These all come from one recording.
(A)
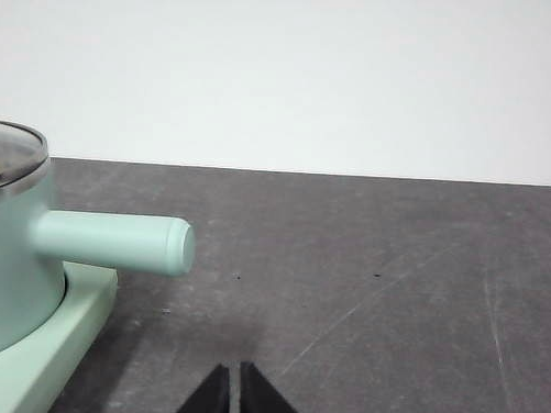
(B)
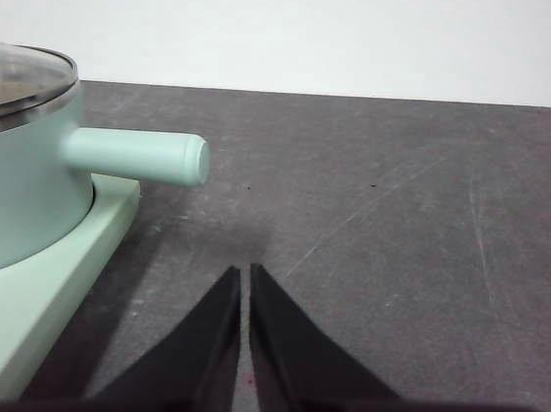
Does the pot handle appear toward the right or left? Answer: left
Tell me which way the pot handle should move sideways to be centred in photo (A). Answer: right
